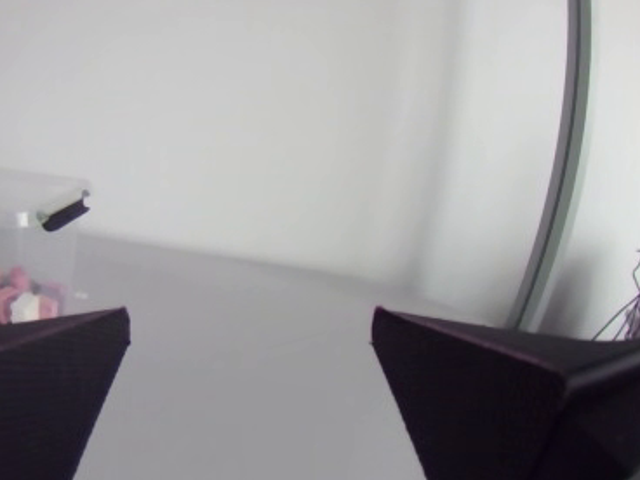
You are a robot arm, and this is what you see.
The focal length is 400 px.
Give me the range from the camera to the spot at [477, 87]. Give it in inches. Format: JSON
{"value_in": 30.9}
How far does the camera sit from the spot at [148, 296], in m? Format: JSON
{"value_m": 0.558}
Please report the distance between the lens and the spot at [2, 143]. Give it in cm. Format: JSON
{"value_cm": 65.2}
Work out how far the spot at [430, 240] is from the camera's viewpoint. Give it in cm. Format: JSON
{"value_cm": 87.3}
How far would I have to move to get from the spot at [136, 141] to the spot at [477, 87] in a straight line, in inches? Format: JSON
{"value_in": 29.0}
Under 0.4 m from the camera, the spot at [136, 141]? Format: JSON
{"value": false}
